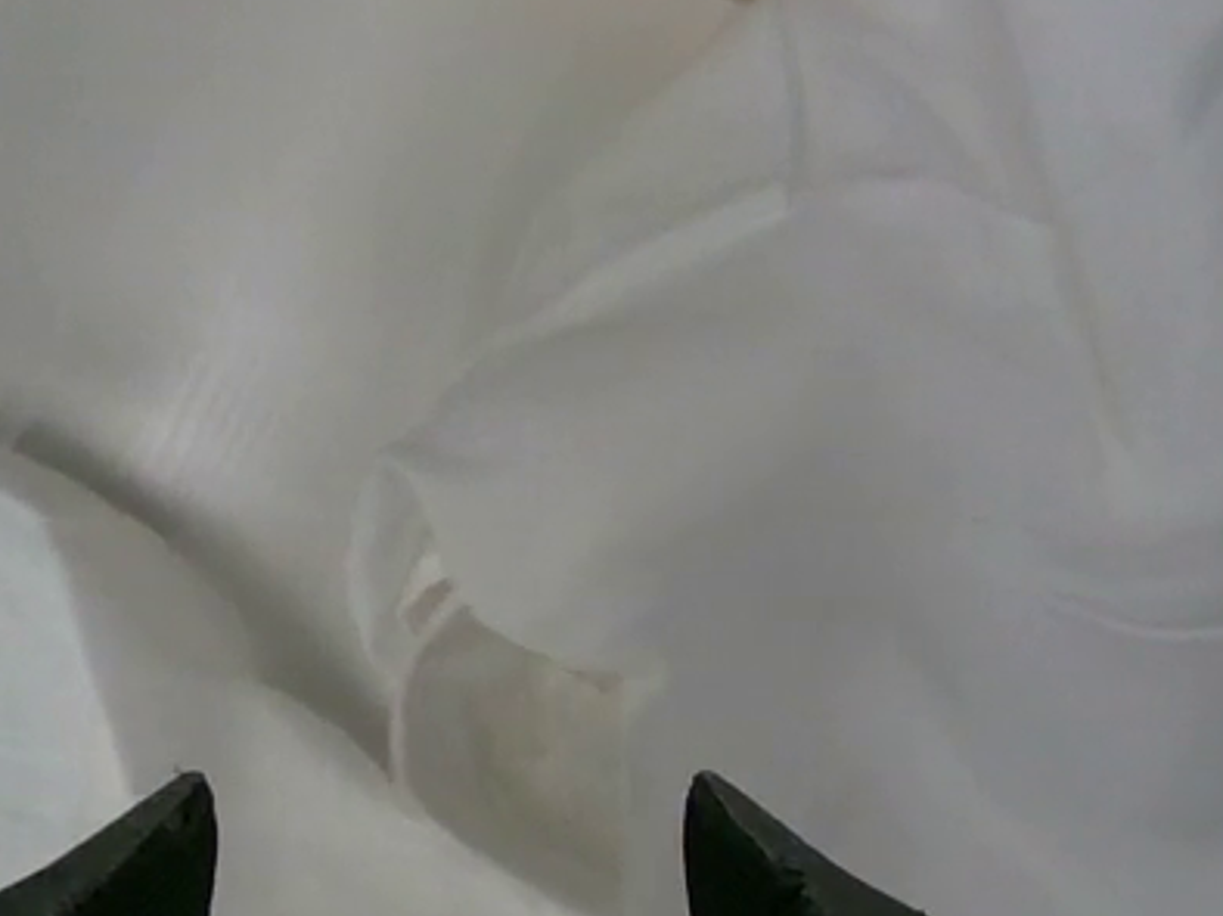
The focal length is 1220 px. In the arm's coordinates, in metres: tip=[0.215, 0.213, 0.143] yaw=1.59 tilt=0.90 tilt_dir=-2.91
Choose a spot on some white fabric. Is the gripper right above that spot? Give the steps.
White fabric: pixel (830, 364)
Where the gripper would land: (587, 723)
Error right in the picture ≈ 0.047 m
Error up in the picture ≈ 0.062 m
Picture right, in the arm's axes = (cos(yaw), sin(yaw)) = (cos(1.59), sin(1.59)) = (-0.019, 1.000)
Picture up, in the arm's axes = (-sin(yaw), cos(yaw)) = (-1.000, -0.019)
Move = error right × picture right + error up × picture up = 0.047 × (-0.019, 1.000) + 0.062 × (-1.000, -0.019) = (-0.063, 0.046) m
New position = tip + move = (0.215, 0.213) + (-0.063, 0.046) = (0.152, 0.259) m
Distance to move = √((-0.063)² + 0.046²) = 0.078 m
Lined up (within 0.02 m)? 0.078 ≥ 0.02, so no
